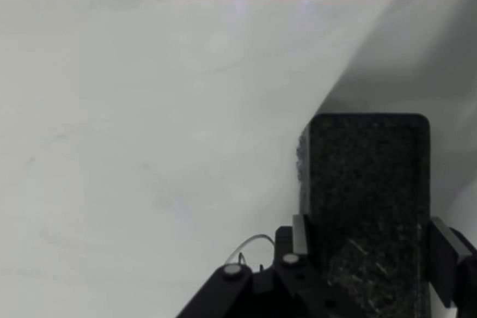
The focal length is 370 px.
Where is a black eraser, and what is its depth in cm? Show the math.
Position in the image: (370, 160)
Opposite edges: (307, 218), (428, 217)
Span in pixels = √((428 - 307)² + (218 - 217)²) = 121 px
Physical span ≈ 5.0 cm
Depth = focal length × physical span / span in pixels = 370 × 5.0 / 121 = 15.3 cm
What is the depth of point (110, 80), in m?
0.172
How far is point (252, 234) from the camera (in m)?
0.176
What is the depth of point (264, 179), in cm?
17.9
